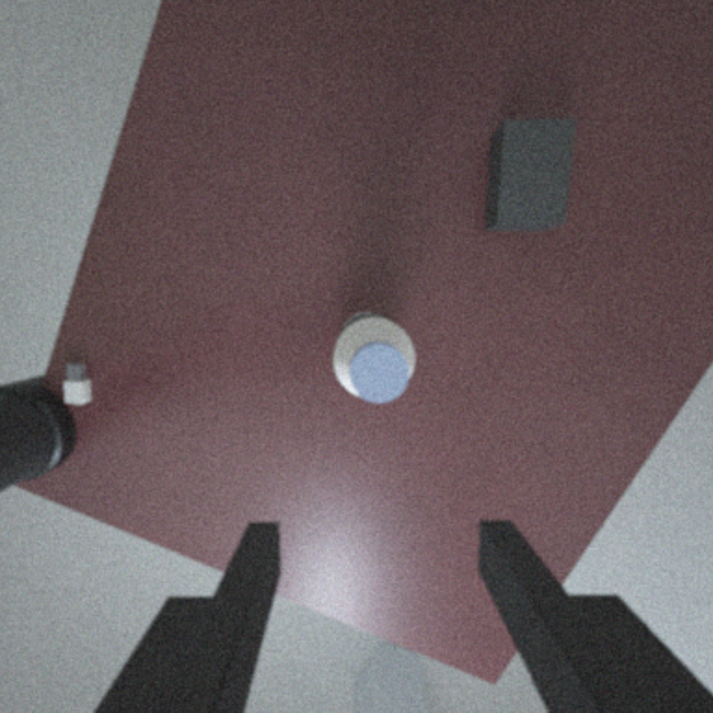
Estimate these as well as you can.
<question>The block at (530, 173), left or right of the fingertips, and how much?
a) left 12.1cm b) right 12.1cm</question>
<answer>b) right 12.1cm</answer>
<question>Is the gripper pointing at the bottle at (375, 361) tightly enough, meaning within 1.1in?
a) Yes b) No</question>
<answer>b) No</answer>
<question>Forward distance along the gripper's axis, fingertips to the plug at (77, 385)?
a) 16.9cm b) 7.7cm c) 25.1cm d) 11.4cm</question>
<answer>a) 16.9cm</answer>
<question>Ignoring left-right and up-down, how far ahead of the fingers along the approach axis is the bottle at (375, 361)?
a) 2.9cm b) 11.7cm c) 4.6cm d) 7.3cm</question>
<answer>c) 4.6cm</answer>
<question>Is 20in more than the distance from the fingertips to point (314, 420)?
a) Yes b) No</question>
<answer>a) Yes</answer>
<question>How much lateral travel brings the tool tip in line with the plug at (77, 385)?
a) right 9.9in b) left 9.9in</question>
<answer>b) left 9.9in</answer>
